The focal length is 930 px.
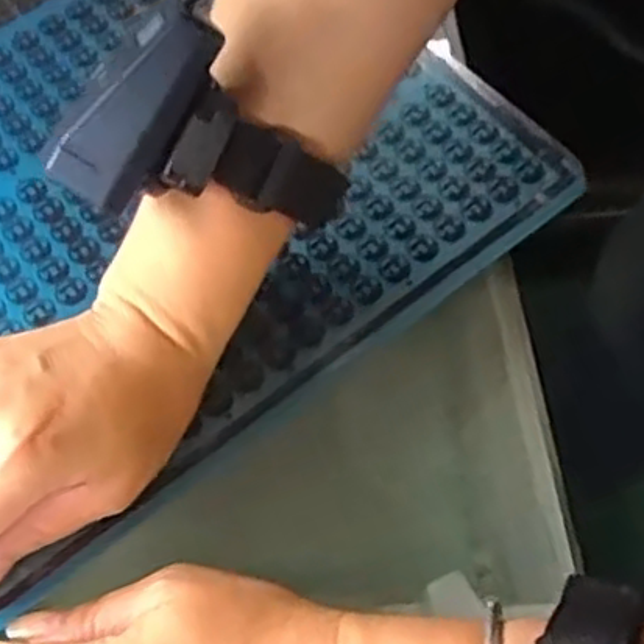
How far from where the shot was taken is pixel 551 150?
1.485ft

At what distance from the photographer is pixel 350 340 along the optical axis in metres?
0.398

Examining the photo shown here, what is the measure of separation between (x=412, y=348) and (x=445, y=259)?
0.046 metres

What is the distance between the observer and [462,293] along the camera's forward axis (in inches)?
16.28

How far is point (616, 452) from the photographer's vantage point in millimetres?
944

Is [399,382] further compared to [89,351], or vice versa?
[399,382]

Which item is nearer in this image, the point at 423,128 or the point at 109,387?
the point at 109,387

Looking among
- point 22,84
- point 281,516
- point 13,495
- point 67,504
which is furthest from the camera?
point 22,84

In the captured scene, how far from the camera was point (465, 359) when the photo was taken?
406 mm

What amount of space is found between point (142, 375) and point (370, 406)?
107 mm

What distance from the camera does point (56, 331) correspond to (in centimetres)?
34.1

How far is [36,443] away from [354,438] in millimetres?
138

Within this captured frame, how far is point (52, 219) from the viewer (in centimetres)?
41.4

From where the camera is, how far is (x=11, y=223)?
0.412m

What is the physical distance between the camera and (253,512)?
362mm

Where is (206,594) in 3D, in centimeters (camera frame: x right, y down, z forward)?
(-3.8, 9.1, 30.1)

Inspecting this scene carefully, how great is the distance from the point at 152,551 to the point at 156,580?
3.7cm

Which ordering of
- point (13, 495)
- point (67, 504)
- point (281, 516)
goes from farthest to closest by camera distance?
point (281, 516), point (67, 504), point (13, 495)

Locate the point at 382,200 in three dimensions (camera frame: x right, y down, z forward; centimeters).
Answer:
(2.6, -5.5, 43.5)

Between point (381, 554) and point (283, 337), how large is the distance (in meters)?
0.098

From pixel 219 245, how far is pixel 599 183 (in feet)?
1.742

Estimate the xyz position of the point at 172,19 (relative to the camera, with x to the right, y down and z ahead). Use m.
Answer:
(-0.047, -0.094, 0.293)

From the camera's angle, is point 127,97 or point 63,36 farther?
point 63,36
